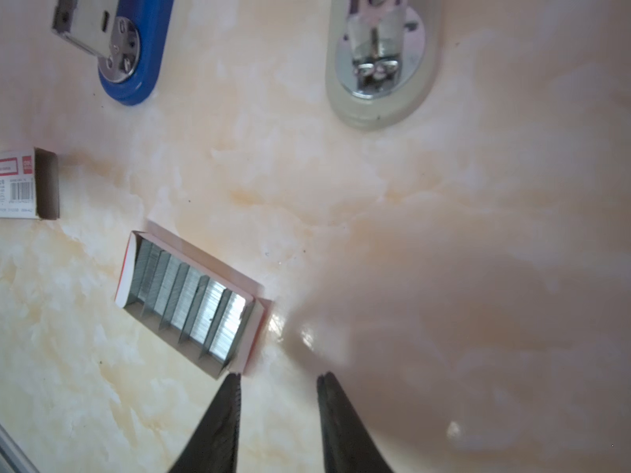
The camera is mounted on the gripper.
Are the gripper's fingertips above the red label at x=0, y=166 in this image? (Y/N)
N

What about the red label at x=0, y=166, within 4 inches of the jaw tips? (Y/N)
N

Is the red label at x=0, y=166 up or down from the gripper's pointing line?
up

